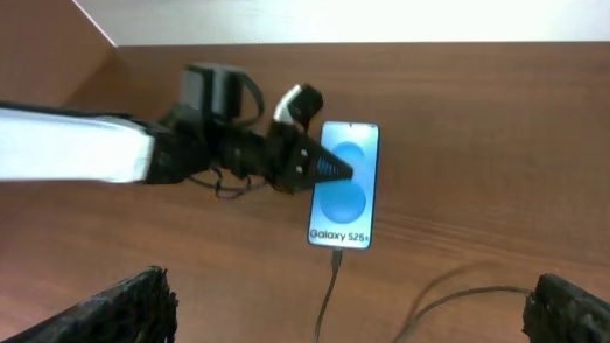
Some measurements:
<question>Say whether the phone at <342, 208> is less than 0.6 meters from the pincer tips.</question>
<answer>yes</answer>
